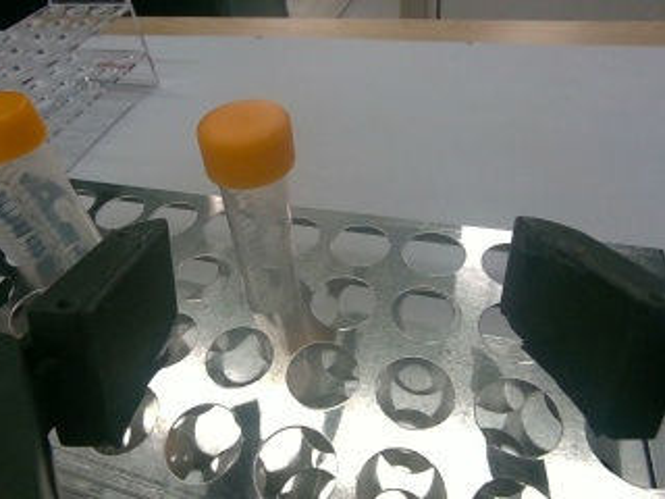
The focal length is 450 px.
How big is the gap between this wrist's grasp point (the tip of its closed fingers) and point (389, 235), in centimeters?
4.0

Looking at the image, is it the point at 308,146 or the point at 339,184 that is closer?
the point at 339,184

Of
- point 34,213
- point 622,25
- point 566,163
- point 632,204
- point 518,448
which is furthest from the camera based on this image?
point 622,25

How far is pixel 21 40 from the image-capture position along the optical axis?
12.31 inches

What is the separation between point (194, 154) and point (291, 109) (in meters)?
0.09

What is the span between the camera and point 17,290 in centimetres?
14.5

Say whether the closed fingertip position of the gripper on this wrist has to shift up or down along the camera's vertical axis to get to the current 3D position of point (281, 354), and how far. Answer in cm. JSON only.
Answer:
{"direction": "down", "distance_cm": 2.2}

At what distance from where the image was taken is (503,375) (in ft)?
0.37

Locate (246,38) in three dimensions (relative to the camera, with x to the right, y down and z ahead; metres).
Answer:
(-0.087, -0.213, 0.450)

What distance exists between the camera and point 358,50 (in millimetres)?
408

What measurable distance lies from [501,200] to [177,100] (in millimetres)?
271

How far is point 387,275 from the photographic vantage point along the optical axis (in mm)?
137

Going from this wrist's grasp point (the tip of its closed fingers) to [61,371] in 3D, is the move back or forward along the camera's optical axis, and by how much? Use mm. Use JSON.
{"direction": "back", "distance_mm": 47}

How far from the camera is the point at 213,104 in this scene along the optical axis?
36.4cm

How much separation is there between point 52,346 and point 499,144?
0.29 metres

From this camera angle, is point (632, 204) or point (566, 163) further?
point (566, 163)

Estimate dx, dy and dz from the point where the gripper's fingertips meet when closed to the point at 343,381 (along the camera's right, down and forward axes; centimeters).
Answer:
(0.0, 2.7, 0.3)

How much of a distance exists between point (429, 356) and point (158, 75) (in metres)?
0.39

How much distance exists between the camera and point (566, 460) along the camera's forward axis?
99 millimetres

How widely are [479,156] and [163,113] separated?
0.25 metres

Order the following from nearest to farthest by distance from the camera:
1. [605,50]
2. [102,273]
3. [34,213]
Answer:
[102,273], [34,213], [605,50]

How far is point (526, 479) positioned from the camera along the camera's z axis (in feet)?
0.32

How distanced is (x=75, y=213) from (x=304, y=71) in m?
0.29

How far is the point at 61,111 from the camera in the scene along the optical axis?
0.31 m

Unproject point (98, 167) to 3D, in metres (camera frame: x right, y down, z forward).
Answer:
(-0.169, -0.059, 0.315)

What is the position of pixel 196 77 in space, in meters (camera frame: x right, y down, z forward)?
(-0.123, -0.155, 0.400)

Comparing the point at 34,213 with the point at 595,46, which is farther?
the point at 595,46
